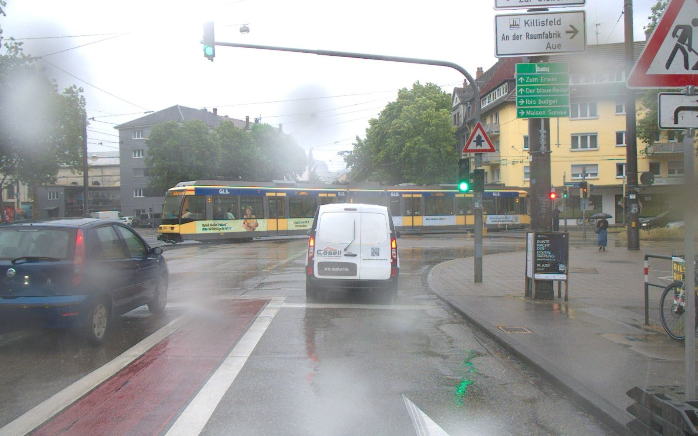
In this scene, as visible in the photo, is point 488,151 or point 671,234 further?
point 671,234

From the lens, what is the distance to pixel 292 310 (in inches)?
397

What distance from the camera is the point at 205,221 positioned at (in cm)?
3177

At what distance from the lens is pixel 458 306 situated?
10325 mm

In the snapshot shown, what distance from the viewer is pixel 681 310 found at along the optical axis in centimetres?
748

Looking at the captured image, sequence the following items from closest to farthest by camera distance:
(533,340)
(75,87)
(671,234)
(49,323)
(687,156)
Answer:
(49,323) < (533,340) < (671,234) < (687,156) < (75,87)

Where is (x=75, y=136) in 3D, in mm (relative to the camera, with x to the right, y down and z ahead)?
(-34037, -9709, 75039)

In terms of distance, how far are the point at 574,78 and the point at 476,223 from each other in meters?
33.1

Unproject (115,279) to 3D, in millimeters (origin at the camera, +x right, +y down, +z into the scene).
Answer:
(-2919, 731, 7538)

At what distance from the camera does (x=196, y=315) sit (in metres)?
9.29

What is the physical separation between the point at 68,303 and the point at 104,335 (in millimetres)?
511

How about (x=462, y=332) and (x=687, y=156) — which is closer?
(x=462, y=332)

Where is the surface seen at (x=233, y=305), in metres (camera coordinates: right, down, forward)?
(-1.98, 1.44, 10.32)

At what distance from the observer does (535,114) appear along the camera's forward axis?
37.4 feet

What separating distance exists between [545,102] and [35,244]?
29.5 feet

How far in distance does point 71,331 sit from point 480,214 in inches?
1555

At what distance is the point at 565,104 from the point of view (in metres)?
11.3

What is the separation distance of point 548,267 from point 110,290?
313 inches

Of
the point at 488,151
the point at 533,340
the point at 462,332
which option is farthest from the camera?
the point at 488,151

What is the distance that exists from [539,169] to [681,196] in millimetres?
54513

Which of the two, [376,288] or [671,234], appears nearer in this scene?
[376,288]

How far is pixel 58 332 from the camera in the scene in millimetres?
6681

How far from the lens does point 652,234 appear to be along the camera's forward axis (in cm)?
3373
